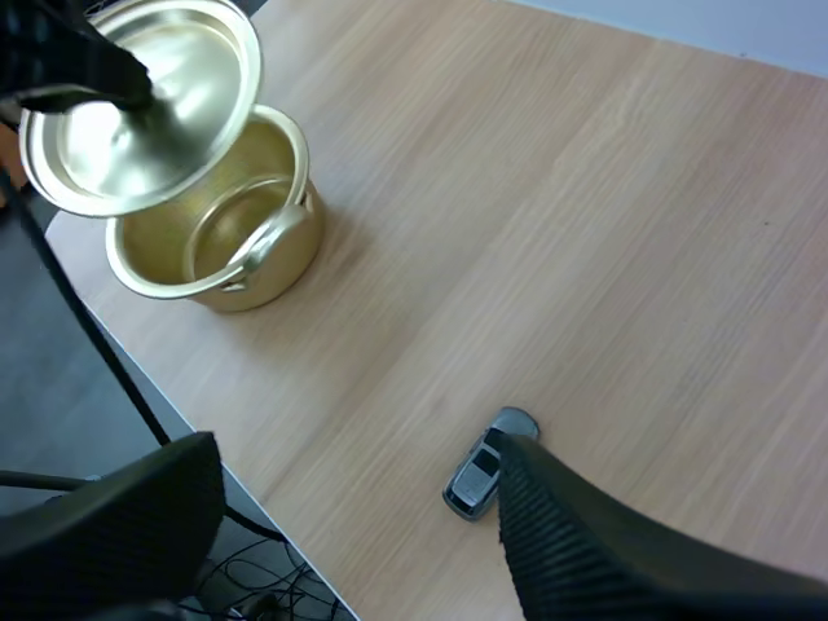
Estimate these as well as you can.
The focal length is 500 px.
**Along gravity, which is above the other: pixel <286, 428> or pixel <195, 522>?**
pixel <195, 522>

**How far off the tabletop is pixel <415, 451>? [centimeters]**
approximately 0.0cm

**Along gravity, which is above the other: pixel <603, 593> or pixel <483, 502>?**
pixel <603, 593>

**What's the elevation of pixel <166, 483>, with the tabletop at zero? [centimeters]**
approximately 22.2cm

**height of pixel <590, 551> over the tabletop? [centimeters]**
approximately 22.1cm

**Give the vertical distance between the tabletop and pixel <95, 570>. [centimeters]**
approximately 23.6cm

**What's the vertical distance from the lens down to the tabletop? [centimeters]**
approximately 30.1cm

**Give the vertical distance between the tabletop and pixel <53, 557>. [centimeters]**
approximately 24.6cm

